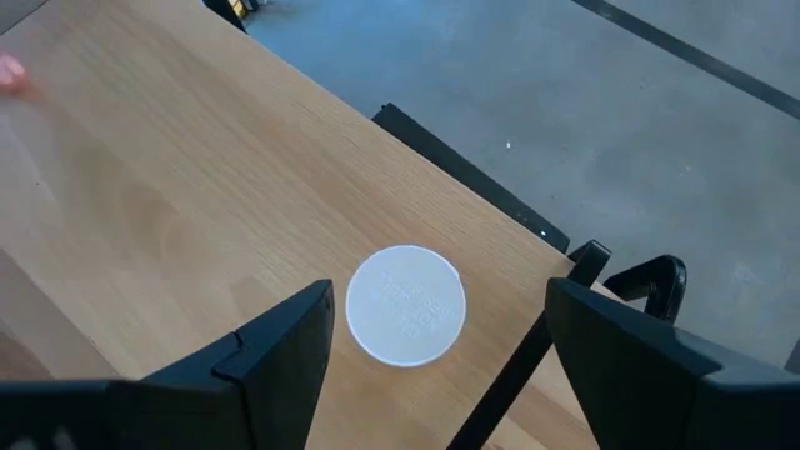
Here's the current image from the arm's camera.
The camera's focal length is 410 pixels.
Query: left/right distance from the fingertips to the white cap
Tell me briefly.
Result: About 0.4 inches to the left.
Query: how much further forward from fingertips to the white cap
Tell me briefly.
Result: 1.4 inches from the fingertips.
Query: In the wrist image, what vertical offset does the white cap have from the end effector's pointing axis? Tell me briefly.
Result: 0.9 inches down relative to the gripper axis.
